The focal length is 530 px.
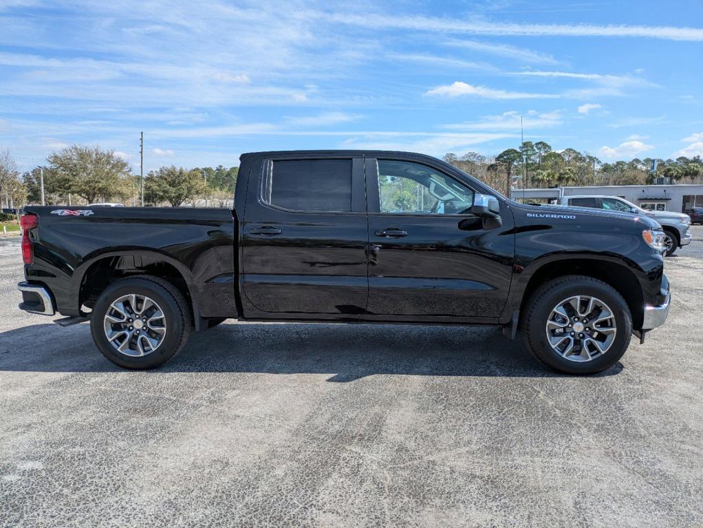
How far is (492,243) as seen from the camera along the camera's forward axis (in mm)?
4441

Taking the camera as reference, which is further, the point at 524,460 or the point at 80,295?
the point at 80,295

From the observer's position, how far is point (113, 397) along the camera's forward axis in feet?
13.3

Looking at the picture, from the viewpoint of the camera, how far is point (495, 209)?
4.34m

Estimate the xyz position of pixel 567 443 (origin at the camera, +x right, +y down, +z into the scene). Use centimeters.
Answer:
(134, 112, 328)

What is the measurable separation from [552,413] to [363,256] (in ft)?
6.18

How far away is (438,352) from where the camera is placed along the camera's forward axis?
525 centimetres

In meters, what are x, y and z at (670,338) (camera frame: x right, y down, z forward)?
(3.52, 0.82, 5.84)

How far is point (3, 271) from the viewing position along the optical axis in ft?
38.3

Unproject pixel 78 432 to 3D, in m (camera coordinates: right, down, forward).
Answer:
(-1.78, 1.10, 3.45)

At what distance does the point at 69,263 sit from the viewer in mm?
4645

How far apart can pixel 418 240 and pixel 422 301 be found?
1.72 ft

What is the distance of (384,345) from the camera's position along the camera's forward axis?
548 cm

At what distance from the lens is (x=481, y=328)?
6246mm

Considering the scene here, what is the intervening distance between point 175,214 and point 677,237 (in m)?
15.5

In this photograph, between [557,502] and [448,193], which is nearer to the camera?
[557,502]

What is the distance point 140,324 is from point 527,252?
3.38 metres

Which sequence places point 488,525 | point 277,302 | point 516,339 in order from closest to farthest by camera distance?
point 488,525 < point 277,302 < point 516,339

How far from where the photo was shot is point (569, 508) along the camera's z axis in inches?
102

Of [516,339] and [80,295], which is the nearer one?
[80,295]

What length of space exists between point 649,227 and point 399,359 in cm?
246

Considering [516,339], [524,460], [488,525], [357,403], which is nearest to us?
[488,525]

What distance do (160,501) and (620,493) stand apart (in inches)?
92.5
